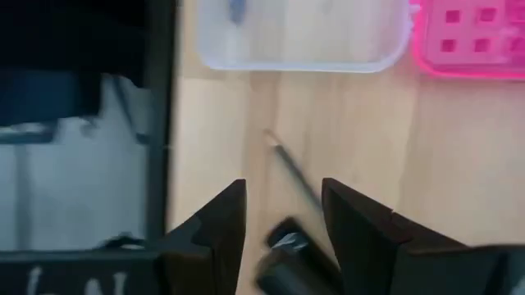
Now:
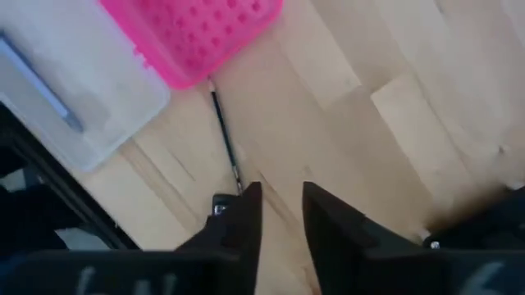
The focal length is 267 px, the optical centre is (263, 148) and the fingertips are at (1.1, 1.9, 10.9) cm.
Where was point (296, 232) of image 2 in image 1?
out of view
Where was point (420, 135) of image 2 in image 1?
out of view
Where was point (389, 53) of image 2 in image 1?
out of view
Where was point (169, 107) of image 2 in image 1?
[360, 78]
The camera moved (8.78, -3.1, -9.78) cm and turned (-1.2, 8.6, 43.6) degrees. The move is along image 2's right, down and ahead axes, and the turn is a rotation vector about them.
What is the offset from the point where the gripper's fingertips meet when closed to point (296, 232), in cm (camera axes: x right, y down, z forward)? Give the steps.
Same point in image 1: out of view, so can't triangulate
Estimated depth ≈ 31.8 cm
Right of the camera = (x - centre x) * depth / focal length = (296 - 263) * 31.8 / 267 = 3.9 cm
Down from the camera = (y - centre y) * depth / focal length = (232 - 148) * 31.8 / 267 = 10.0 cm
Offset = (right, down, depth) - fingertips = (3.9, 10.0, 31.8) - (1.1, 1.9, 10.9) = (2.8, 8.1, 20.9) cm
Is that point where the fingertips would close? no
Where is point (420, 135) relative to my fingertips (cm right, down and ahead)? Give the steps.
Same point in image 1: out of view, so can't triangulate
Estimated depth ≈ 27.7 cm
Right of the camera ≈ 16.5 cm
Down from the camera ≈ -1.4 cm
Offset = (right, down, depth) - fingertips = (16.5, -1.4, 27.7) - (1.1, 1.9, 10.9) = (15.4, -3.3, 16.8) cm
Is that point where the fingertips would close? no
